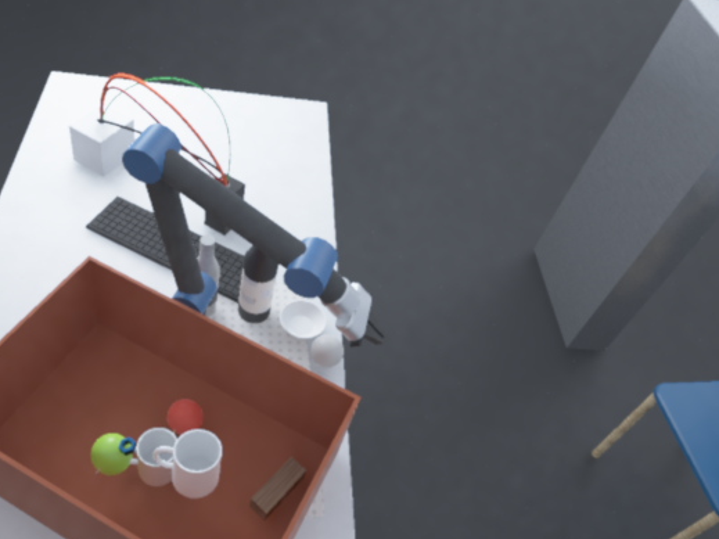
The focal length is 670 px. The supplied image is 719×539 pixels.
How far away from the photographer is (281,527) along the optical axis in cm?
126.1

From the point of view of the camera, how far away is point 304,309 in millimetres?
1579

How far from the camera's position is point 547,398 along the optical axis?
271.7 cm

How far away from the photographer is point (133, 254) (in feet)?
5.233

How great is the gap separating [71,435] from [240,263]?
1.809 ft

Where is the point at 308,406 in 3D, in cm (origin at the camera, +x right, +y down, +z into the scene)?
(-10.1, 26.4, 130.5)

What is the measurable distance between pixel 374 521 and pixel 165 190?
1527 millimetres

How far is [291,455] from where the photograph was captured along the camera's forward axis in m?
1.355

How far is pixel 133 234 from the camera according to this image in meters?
1.609

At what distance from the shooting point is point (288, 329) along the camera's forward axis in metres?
1.541

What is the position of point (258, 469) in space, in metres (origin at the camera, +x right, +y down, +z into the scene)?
(-0.200, 0.390, 1.321)

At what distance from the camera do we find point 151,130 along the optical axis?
3.524 ft

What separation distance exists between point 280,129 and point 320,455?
3.418ft

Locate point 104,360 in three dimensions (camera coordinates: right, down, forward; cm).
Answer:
(-54.2, 19.4, 139.4)

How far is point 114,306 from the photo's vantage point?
1371 mm
